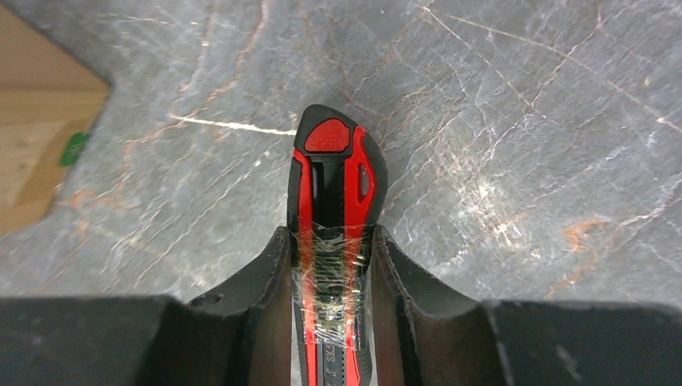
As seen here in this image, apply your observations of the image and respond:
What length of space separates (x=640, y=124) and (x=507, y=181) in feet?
0.182

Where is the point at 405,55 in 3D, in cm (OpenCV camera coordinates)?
(2.9, -6.0, 14.9)

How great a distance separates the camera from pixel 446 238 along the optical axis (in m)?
0.166

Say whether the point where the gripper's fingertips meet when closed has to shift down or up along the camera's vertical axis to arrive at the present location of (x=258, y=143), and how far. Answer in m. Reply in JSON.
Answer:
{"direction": "up", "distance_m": 0.041}

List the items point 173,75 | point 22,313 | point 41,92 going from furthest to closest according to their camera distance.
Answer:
point 173,75, point 41,92, point 22,313

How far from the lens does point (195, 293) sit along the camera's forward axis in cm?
19.5

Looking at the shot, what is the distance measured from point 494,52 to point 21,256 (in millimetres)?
281

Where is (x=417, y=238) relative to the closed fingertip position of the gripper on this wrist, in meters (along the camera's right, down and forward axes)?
(0.039, 0.005, 0.019)

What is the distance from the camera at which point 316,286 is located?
139mm

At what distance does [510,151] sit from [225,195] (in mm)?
137

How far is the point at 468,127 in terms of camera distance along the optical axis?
152mm

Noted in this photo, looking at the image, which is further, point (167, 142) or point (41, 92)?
point (167, 142)

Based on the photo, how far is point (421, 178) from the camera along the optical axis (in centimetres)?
16.1

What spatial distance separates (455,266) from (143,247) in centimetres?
16.8

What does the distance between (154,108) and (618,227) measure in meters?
0.225

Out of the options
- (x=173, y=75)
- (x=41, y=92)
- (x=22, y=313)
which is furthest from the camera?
(x=173, y=75)

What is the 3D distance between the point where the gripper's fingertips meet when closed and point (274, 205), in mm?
42

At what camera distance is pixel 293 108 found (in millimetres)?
162

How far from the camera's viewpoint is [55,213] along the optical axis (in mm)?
196

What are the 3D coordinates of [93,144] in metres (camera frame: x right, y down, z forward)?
(-0.130, -0.026, 0.182)

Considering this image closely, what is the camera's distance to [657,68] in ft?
0.449

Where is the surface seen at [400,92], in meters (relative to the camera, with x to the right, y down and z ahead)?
(0.027, -0.045, 0.153)

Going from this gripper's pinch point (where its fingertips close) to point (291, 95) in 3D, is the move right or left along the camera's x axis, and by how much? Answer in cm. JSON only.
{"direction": "left", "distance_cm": 2.0}

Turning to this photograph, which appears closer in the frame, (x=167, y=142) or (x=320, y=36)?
(x=320, y=36)

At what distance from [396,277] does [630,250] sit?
13.3 centimetres

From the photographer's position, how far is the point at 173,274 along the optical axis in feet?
0.638

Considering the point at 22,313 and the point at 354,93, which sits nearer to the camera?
the point at 22,313
